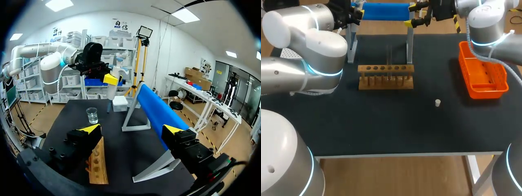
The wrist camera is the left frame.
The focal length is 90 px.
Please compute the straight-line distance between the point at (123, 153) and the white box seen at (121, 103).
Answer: Roughly 1.1 feet in a straight line.
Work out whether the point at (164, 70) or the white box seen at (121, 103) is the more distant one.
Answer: The farther one is the point at (164, 70).
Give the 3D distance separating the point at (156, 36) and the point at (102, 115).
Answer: Around 8.6 feet, point to point.
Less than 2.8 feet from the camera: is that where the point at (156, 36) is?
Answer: no
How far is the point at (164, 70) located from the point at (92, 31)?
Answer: About 8.2 feet, straight-line.
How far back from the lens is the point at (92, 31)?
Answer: 5.4 feet from the camera.
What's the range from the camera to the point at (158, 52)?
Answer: It's 7.5 feet away.
